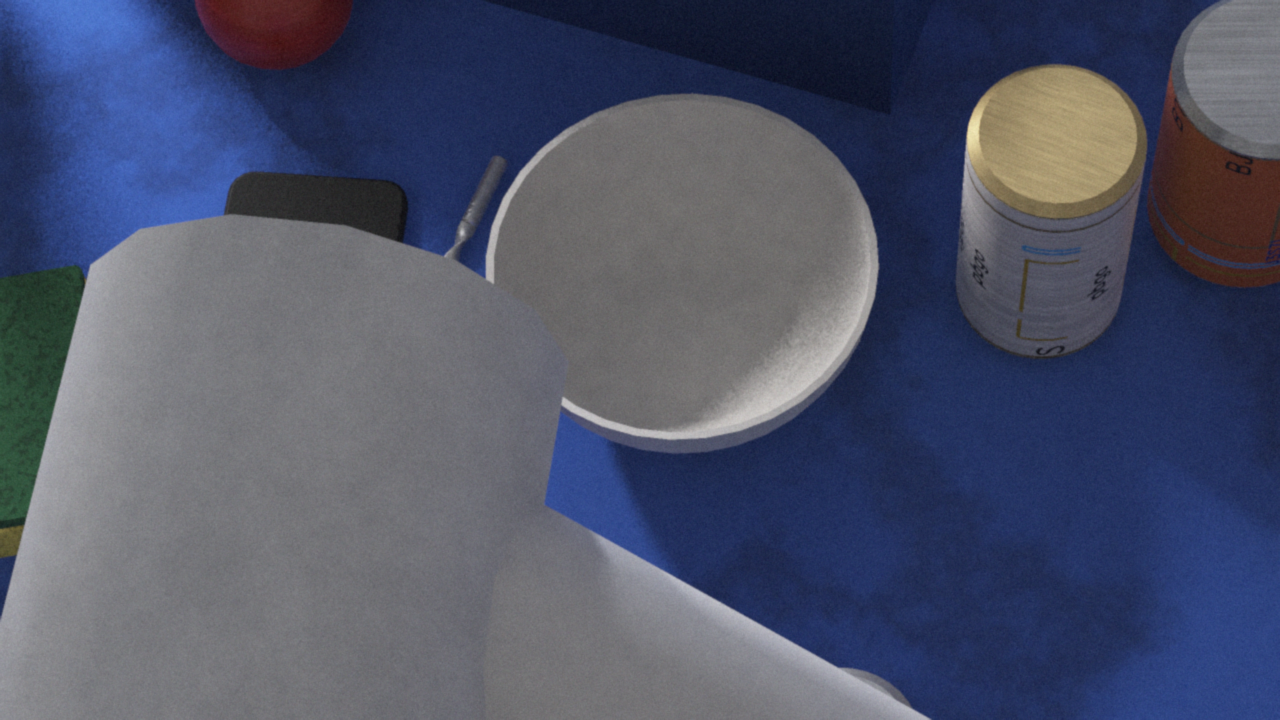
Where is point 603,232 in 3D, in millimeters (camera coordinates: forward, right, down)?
(1264, -15, -52)

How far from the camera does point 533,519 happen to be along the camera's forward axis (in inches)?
25.64

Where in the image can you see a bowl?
[689,268]

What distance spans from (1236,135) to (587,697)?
1.955 ft

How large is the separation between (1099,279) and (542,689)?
0.604 meters

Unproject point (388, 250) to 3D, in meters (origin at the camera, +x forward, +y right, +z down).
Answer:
(0.634, -0.051, -0.022)

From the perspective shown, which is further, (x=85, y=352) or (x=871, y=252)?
(x=871, y=252)

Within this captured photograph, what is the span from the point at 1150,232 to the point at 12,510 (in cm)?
46.6

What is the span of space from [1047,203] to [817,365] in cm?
13.1

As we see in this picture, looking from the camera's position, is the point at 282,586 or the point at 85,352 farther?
the point at 85,352

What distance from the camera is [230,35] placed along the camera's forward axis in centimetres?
128.7

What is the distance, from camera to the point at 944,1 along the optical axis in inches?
52.11

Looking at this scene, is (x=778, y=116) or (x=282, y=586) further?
(x=778, y=116)

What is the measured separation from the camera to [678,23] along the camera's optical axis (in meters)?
1.296

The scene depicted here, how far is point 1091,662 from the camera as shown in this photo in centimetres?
118.7

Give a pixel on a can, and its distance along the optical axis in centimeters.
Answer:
(1048, 209), 113.9 centimeters

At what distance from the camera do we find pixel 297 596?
59.9cm

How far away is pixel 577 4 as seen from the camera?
1311 millimetres

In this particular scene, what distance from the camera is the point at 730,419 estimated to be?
122.9 centimetres
